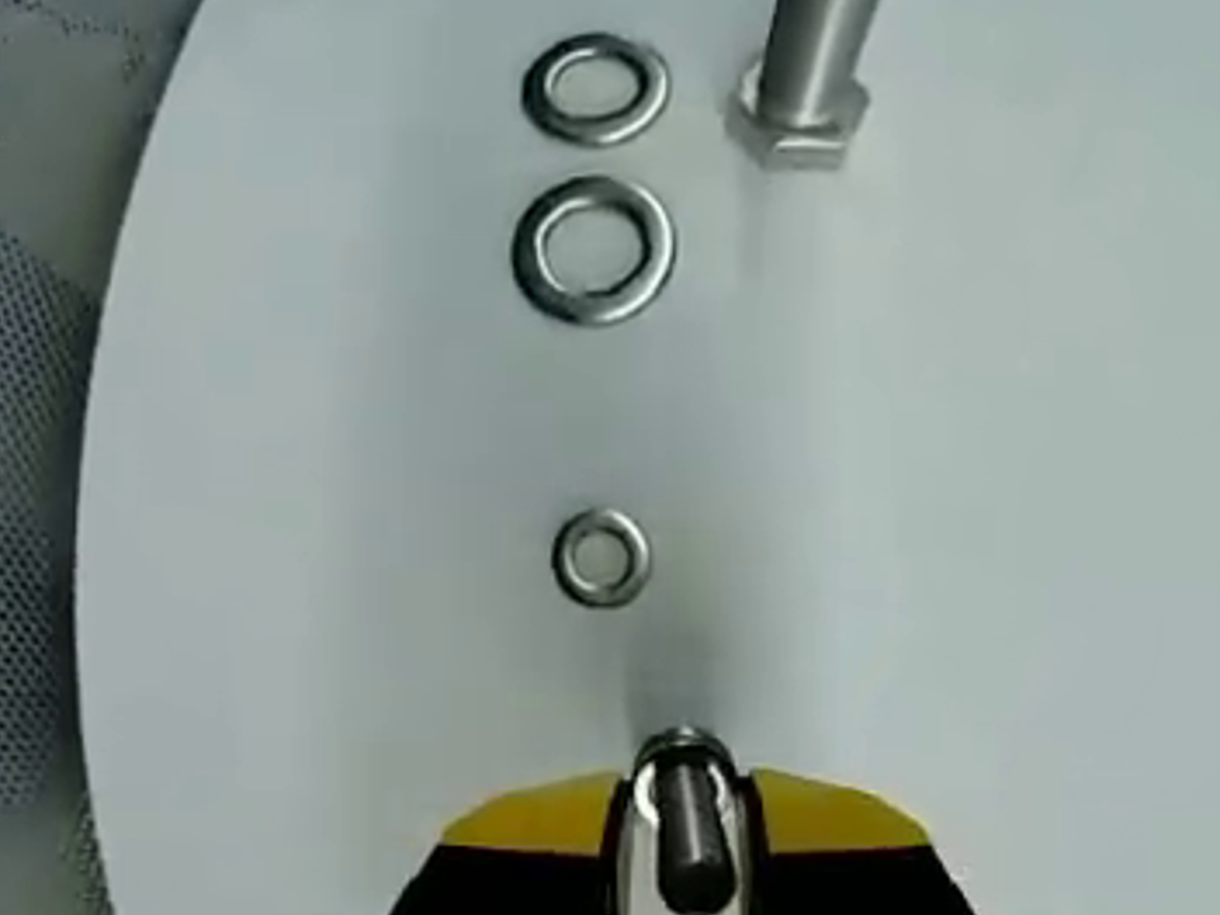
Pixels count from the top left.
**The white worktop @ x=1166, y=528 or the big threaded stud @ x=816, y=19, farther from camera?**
white worktop

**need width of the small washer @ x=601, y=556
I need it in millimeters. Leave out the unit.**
19

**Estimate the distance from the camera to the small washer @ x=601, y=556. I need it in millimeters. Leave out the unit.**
143

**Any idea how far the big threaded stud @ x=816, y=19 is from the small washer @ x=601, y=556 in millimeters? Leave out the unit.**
113

